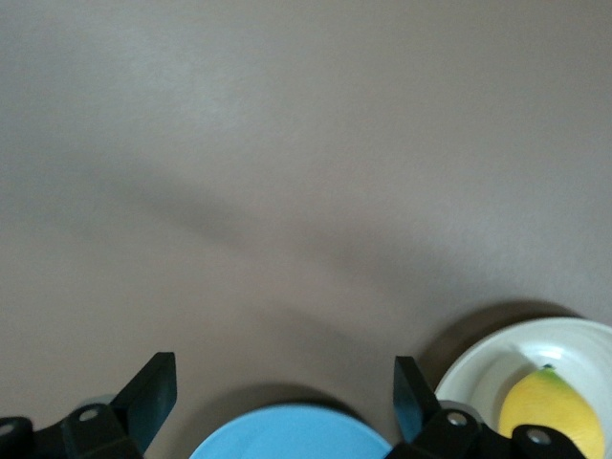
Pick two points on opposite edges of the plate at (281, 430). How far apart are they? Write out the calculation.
Real size ~ 12.8 cm
Opposite edges: (215, 431), (375, 431)
Size in the image = 375 - 215 = 160 px
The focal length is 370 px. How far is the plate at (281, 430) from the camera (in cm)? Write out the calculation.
Distance from the camera = focal length * real size / size in the image = 370 * 12.8 / 160 = 29.6 cm
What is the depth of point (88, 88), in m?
0.267
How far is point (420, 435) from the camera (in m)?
0.096
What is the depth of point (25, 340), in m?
0.299
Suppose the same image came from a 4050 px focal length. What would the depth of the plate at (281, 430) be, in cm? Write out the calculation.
Distance from the camera = focal length * real size / size in the image = 4050 * 12.8 / 160 = 324.0 cm
